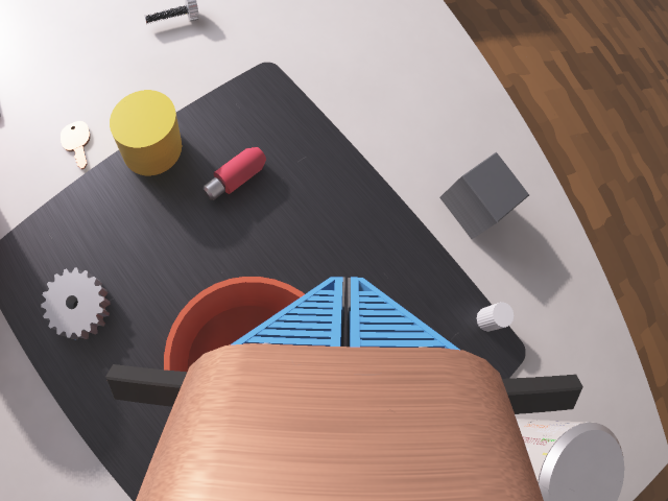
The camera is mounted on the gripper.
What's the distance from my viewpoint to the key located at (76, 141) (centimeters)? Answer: 31.5cm
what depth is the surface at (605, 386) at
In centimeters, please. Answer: 35.1cm
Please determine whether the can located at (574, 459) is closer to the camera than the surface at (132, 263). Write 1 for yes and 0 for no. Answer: 1
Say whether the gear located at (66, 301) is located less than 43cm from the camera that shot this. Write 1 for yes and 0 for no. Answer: 1
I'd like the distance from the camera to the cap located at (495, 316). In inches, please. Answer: 12.5in
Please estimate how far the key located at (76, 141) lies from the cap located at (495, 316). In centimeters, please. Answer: 35.1cm
